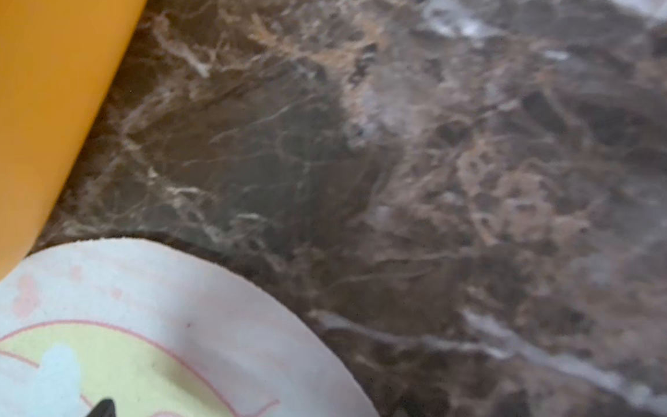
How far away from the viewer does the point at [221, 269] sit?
4.3 inches.

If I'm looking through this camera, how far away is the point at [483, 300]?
4.3 inches.

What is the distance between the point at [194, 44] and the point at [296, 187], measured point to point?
2.0 inches.

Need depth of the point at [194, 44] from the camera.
4.2 inches.

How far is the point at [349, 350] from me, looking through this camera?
4.4 inches.

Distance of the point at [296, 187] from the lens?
4.3 inches.

